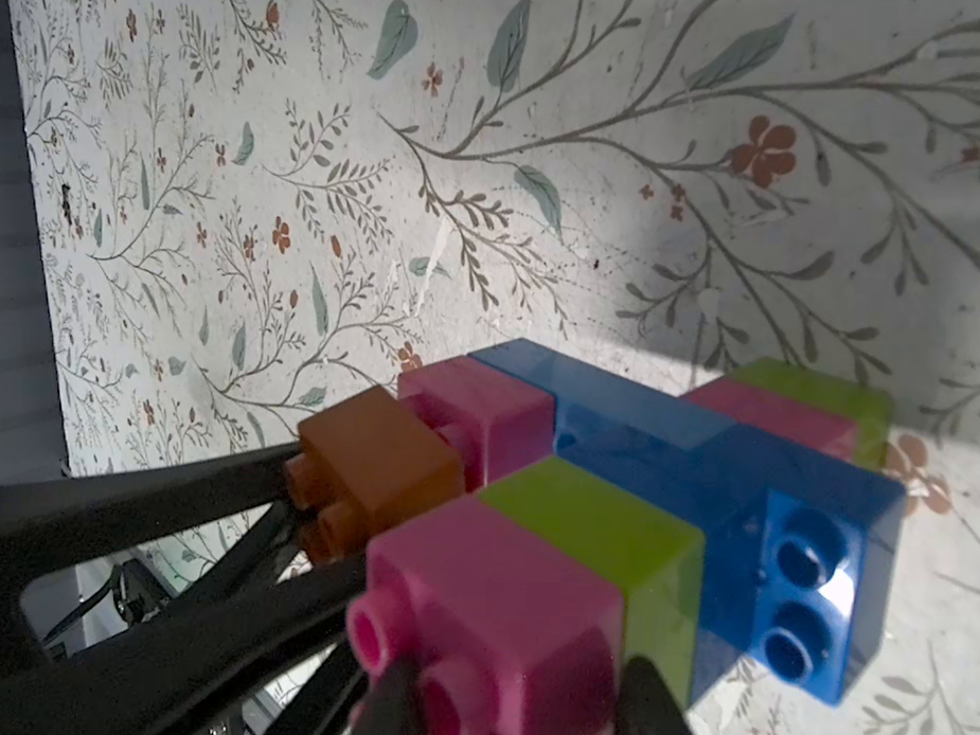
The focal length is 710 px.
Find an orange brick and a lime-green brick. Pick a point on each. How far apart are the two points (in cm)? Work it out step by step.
Orange brick: at (373, 472), depth ≈ 13.1 cm
Lime-green brick: at (825, 393), depth ≈ 15.9 cm
Difference across the image ≈ 9.6 cm
Depth difference = 15.9 - 13.1 = 2.8 cm
Total distance = sqrt(difference across the image^2 + depth difference^2) = sqrt(9.6^2 + 2.8^2) = 10.0 cm
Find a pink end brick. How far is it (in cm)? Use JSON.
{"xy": [508, 623], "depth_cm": 8.6}
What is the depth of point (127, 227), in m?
0.485
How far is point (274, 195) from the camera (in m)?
0.340
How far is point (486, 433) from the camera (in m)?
0.142
